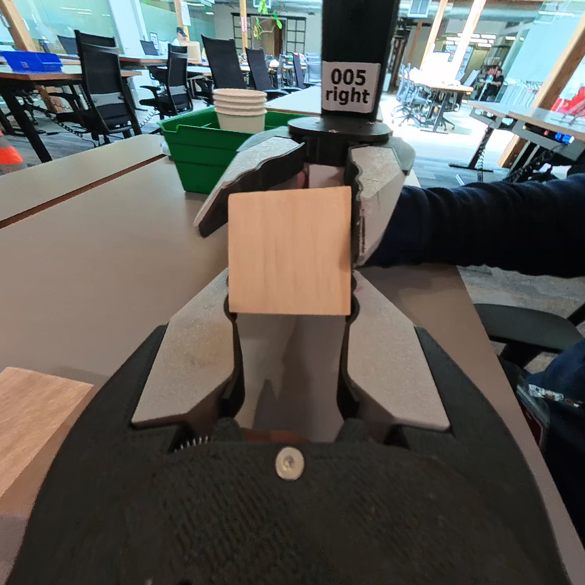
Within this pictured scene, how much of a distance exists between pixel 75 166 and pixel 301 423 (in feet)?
2.102

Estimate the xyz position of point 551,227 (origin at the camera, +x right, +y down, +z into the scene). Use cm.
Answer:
(28.8, -7.2, 27.2)

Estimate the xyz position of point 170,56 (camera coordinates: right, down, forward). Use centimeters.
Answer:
(-136.2, -262.8, 273.4)

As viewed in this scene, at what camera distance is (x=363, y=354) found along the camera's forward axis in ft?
0.260

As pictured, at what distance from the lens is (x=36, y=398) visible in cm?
12.1

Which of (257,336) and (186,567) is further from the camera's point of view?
(257,336)

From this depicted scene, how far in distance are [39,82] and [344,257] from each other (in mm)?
3039

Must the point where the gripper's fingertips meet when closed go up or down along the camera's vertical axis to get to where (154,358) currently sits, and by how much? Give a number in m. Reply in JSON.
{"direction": "down", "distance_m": 0.035}

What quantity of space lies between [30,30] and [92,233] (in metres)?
6.809

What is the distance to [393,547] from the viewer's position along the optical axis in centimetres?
4.0

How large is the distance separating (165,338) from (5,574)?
14.6 centimetres

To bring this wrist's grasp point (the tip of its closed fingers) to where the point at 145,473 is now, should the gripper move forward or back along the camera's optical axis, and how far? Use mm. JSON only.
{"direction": "back", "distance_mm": 104}

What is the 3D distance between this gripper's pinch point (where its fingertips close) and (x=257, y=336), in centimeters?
9.0

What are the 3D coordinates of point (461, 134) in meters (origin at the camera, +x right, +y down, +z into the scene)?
(3.272, -3.059, 4.762)

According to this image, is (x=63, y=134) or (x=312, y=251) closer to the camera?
(x=312, y=251)

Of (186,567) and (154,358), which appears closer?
(186,567)

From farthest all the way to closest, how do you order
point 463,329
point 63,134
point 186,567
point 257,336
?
point 63,134 → point 463,329 → point 257,336 → point 186,567

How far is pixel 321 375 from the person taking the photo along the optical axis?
0.640 ft

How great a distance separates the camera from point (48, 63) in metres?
1.942

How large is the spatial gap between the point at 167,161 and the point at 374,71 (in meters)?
0.530

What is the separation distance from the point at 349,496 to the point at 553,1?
733.3 cm

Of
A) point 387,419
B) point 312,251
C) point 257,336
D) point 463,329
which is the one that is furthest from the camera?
point 463,329

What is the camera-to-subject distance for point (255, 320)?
9.14 inches

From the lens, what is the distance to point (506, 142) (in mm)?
3983

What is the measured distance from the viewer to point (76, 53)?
3.858 meters

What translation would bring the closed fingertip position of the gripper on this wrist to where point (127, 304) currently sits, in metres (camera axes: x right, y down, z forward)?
(-0.159, 0.026, 0.083)

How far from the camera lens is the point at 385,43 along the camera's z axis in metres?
0.150
